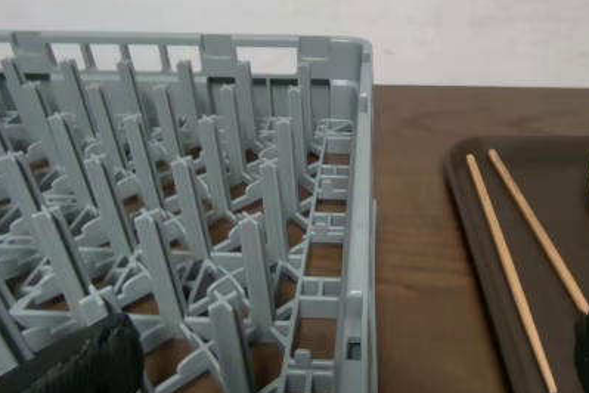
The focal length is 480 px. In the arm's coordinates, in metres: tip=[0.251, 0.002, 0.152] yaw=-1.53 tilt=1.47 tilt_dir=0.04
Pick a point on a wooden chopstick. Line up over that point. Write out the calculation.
Wooden chopstick: at (520, 300)
Where the gripper would land: below the image
Error right in the image ≈ 0.112 m
Error up in the image ≈ 0.154 m
Image right, in the arm's axes = (cos(yaw), sin(yaw)) = (cos(-1.53), sin(-1.53)) = (0.041, -0.999)
Image up, in the arm's axes = (-sin(yaw), cos(yaw)) = (0.999, 0.041)
Move = error right × image right + error up × image up = 0.112 × (0.041, -0.999) + 0.154 × (0.999, 0.041) = (0.158, -0.106) m
Goal = tip + move = (0.251, 0.002) + (0.158, -0.106) = (0.409, -0.104) m
Length of the move = √(0.158² + (-0.106)²) = 0.190 m
Lined up to begin with (within 0.02 m)? 0.190 ≥ 0.02, so no
